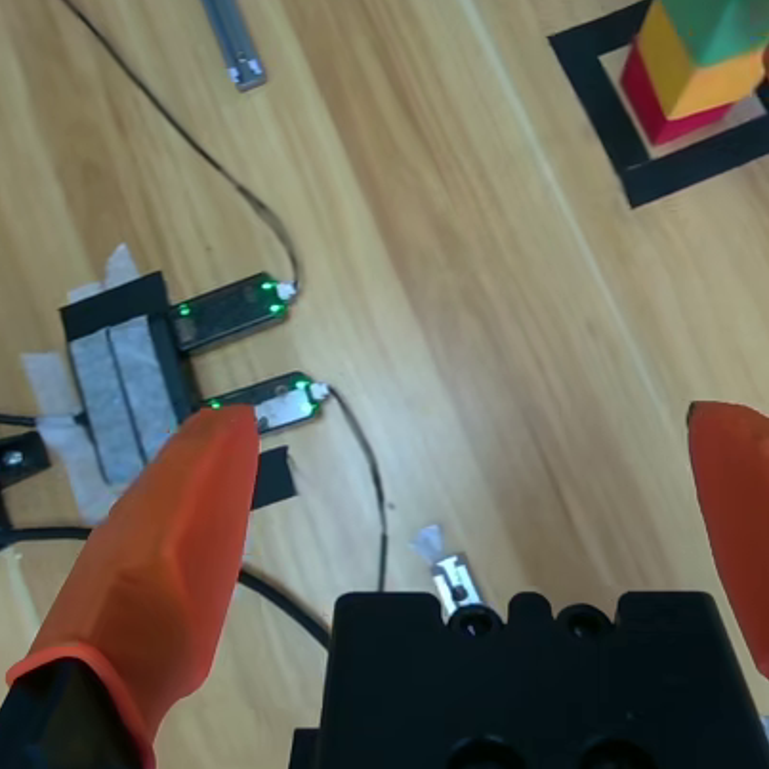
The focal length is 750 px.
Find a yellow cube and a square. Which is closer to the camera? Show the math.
Yellow cube: at (687, 86), depth ≈ 31.0 cm
Square: at (649, 180), depth ≈ 37.1 cm
Depths: 31.0 < 37.1
Answer: yellow cube
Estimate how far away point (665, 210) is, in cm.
36.9
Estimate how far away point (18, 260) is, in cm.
38.0
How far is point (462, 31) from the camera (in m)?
0.386
